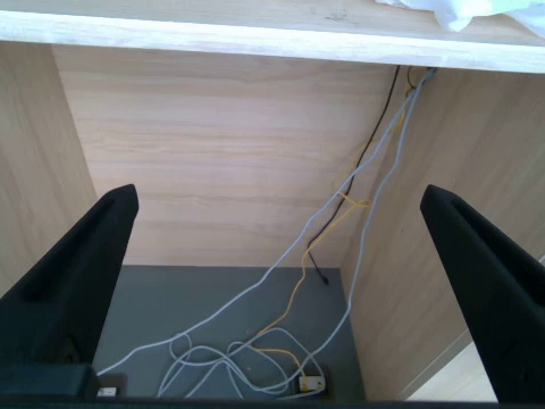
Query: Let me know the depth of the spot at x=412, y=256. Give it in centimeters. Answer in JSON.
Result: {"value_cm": 82.3}
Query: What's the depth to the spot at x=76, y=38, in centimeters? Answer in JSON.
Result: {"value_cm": 23.7}
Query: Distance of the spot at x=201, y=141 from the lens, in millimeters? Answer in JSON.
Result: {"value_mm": 911}
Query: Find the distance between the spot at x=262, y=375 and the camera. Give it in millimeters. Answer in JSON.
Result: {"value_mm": 1040}
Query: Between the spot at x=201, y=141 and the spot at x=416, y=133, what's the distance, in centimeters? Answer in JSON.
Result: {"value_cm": 47.4}
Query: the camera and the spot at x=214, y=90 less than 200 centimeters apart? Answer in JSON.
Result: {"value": true}
